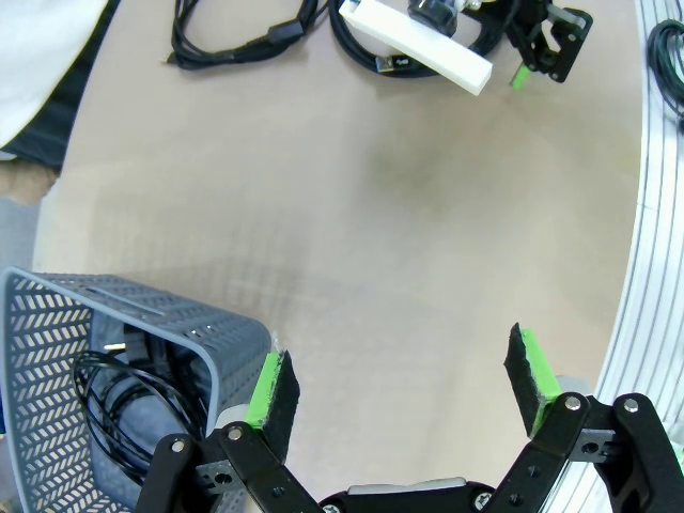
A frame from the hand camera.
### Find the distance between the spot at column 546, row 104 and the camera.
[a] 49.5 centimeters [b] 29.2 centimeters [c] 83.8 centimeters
b

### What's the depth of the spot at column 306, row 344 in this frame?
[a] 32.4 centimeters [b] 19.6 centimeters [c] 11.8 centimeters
a

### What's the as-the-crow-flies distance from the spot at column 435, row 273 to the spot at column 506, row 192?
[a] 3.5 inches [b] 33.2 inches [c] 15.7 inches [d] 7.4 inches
a

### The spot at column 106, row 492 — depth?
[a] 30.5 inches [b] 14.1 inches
b

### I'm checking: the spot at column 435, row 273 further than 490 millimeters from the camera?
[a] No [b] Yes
a

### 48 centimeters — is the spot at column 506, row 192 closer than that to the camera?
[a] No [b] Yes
b

